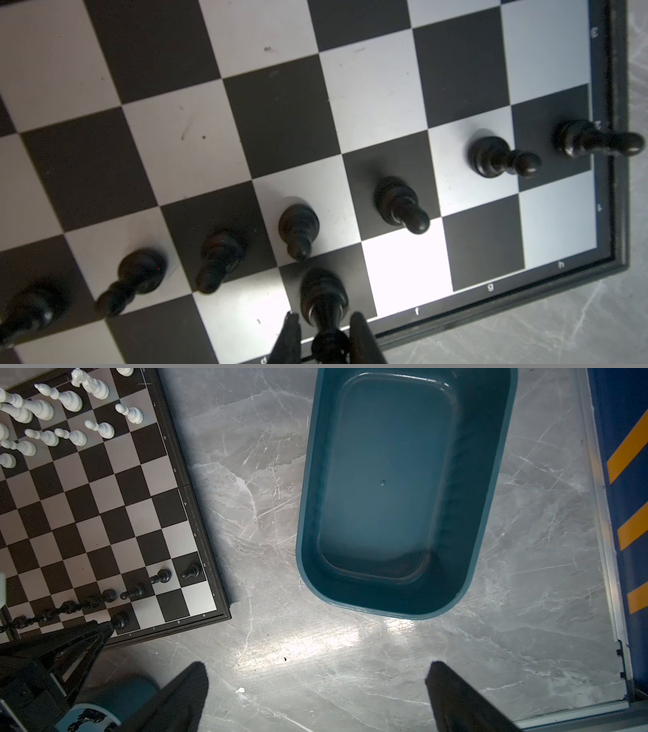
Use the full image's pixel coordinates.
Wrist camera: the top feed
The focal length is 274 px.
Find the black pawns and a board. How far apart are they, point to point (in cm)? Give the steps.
Black pawns: pixel (402, 204), depth ≈ 10.1 cm
Board: pixel (240, 82), depth ≈ 9.8 cm
Difference in the image plane ≈ 7.2 cm
Depth difference = 10.1 - 9.8 = 0.3 cm
Total distance = √(difference in the image plane² + depth difference²) = √(7.2² + 0.3²) = 7.2 cm
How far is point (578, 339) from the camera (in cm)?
16.3
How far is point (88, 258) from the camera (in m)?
0.104
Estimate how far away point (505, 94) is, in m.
0.110
